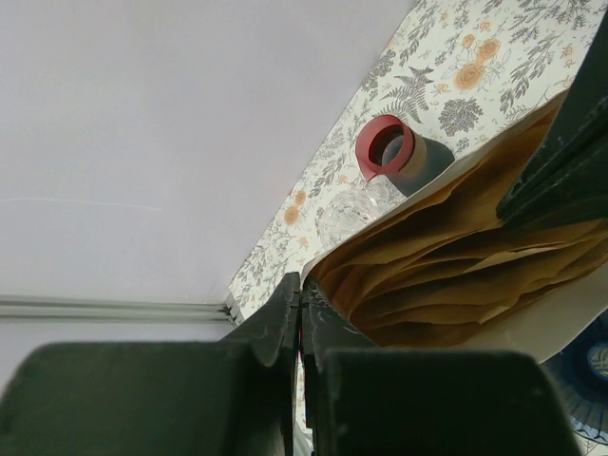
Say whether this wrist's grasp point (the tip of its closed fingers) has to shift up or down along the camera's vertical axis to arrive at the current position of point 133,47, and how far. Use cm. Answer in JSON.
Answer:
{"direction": "up", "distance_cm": 25.0}

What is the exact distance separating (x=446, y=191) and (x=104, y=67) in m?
0.48

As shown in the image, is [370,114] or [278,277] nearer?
[370,114]

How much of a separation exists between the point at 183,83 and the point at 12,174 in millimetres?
254

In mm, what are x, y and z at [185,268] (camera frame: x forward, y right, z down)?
(742, -240, 74)

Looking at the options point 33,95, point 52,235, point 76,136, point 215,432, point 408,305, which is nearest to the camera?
point 215,432

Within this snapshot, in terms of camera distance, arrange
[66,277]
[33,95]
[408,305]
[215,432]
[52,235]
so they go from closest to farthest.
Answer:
1. [215,432]
2. [408,305]
3. [33,95]
4. [52,235]
5. [66,277]

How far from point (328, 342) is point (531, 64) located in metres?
0.54

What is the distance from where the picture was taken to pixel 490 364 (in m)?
0.03

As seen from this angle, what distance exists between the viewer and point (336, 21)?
57.7 centimetres

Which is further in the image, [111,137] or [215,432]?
[111,137]

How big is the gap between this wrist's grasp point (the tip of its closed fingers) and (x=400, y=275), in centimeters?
4.2

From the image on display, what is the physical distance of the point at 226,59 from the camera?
20.80 inches

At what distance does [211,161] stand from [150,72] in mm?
169

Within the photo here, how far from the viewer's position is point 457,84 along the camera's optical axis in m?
0.54

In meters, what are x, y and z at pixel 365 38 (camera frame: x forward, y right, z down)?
(0.620, 0.101, -0.326)

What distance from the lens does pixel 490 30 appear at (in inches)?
20.37

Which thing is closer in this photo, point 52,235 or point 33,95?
point 33,95

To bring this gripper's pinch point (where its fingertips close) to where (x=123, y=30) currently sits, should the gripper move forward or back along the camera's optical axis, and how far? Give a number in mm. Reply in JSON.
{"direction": "forward", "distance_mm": 295}

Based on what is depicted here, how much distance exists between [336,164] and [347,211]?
95 mm

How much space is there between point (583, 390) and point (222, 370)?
1.228ft

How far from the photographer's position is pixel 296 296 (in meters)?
0.11

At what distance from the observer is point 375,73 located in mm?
651

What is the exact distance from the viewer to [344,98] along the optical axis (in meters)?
0.68

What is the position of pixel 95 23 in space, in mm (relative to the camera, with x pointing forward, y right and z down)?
(427, -244, -243)

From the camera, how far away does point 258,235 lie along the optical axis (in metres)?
0.79

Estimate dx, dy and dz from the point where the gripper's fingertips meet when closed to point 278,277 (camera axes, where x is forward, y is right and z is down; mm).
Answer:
(585, -51, 72)
